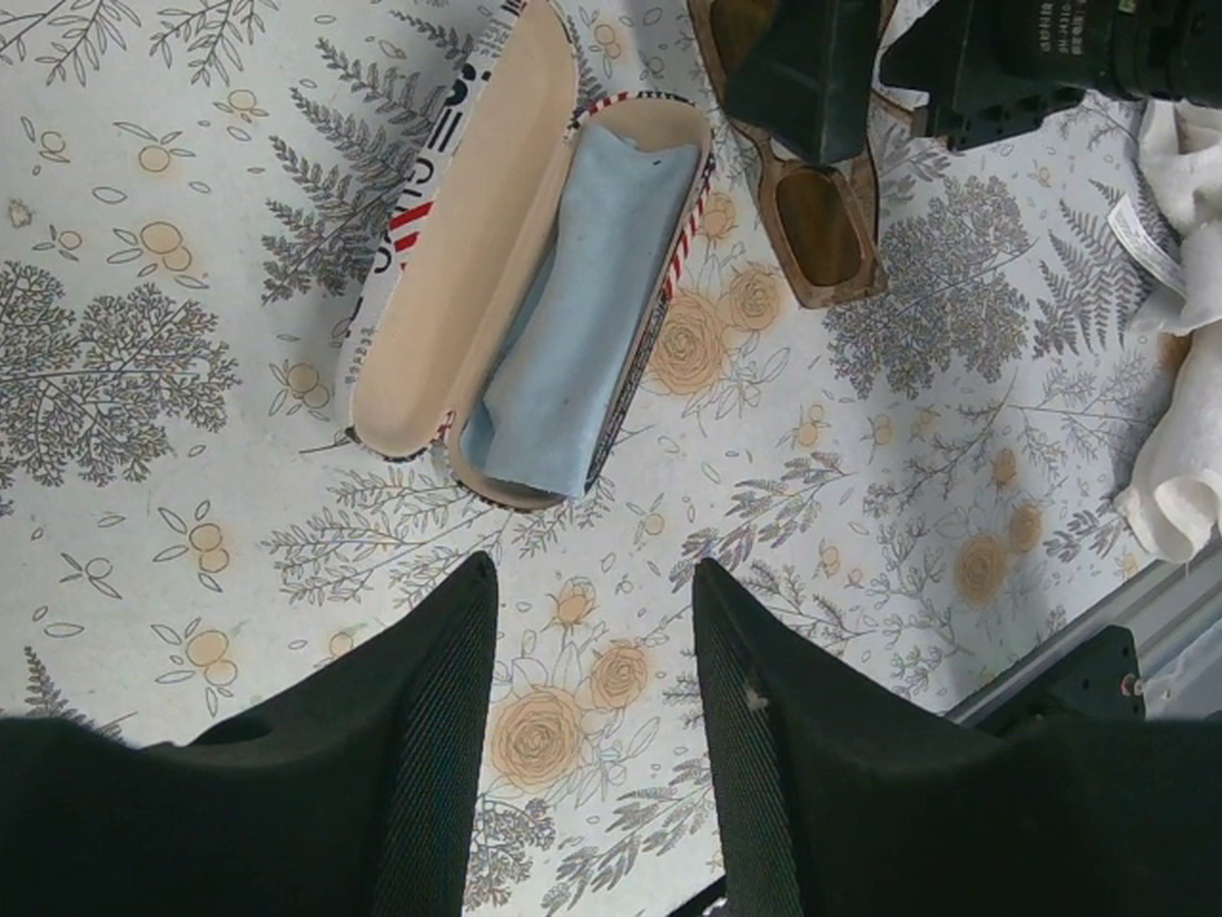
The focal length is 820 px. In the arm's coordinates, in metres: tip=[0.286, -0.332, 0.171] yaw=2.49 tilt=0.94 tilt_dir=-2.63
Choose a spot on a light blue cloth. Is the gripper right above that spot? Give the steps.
Light blue cloth: pixel (535, 425)
Going straight down, the gripper lands at: (385, 502)
Gap right in the picture: about 0.040 m
Gap up in the picture: about 0.028 m
Picture right, in the arm's axes = (cos(yaw), sin(yaw)) = (cos(2.49), sin(2.49)) = (-0.795, 0.606)
Picture up, in the arm's axes = (-sin(yaw), cos(yaw)) = (-0.606, -0.795)
Move = gap right * picture right + gap up * picture up = 0.040 * (-0.795, 0.606) + 0.028 * (-0.606, -0.795) = (-0.049, 0.002) m
New position = tip + move = (0.286, -0.332) + (-0.049, 0.002) = (0.237, -0.330) m
Distance to move = sqrt((-0.049)^2 + 0.002^2) = 0.049 m
Lined up (within 0.02 m)? 0.049 >= 0.02, so no
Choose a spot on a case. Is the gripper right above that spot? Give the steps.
Case: pixel (478, 205)
Going straight down, the gripper lands at: (385, 502)
Gap right in the picture: about 0.031 m
Gap up in the picture: about 0.106 m
Picture right, in the arm's axes = (cos(yaw), sin(yaw)) = (cos(2.49), sin(2.49)) = (-0.795, 0.606)
Picture up, in the arm's axes = (-sin(yaw), cos(yaw)) = (-0.606, -0.795)
Move = gap right * picture right + gap up * picture up = 0.031 * (-0.795, 0.606) + 0.106 * (-0.606, -0.795) = (-0.089, -0.065) m
New position = tip + move = (0.286, -0.332) + (-0.089, -0.065) = (0.197, -0.397) m
Distance to move = sqrt((-0.089)^2 + (-0.065)^2) = 0.110 m
Lined up (within 0.02 m)? 0.110 >= 0.02, so no
